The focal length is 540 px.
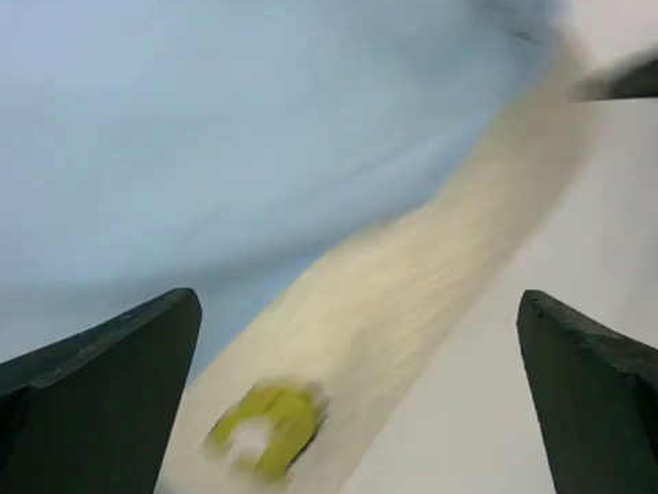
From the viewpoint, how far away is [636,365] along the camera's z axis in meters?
0.086

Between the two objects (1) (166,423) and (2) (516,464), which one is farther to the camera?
(2) (516,464)

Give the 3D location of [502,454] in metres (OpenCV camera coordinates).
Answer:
(0.136, 0.162, 0.408)

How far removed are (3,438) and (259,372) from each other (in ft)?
1.011

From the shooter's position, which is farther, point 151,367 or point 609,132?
point 609,132

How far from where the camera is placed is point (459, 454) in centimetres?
40.4

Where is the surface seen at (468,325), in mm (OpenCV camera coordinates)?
(105, 59, 395)

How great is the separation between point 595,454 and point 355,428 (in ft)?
1.024

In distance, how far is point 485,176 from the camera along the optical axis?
38.6cm

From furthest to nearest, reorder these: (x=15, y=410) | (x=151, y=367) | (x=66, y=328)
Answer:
(x=66, y=328) > (x=151, y=367) > (x=15, y=410)

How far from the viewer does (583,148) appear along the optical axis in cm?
39.3

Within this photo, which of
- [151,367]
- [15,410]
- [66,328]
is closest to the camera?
[15,410]

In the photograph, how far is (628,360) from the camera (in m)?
0.089

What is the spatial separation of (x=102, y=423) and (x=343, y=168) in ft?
0.935

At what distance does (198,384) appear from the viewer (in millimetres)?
375

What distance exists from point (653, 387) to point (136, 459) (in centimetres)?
10.1

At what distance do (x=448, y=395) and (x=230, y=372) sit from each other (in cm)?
16.1

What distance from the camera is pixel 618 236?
0.403 metres

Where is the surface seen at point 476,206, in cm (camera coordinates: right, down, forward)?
(10.9, -3.0, 38.7)

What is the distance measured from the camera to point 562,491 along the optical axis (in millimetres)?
113

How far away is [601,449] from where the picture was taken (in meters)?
0.093

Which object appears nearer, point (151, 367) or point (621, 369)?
point (621, 369)

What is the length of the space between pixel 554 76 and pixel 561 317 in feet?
1.072
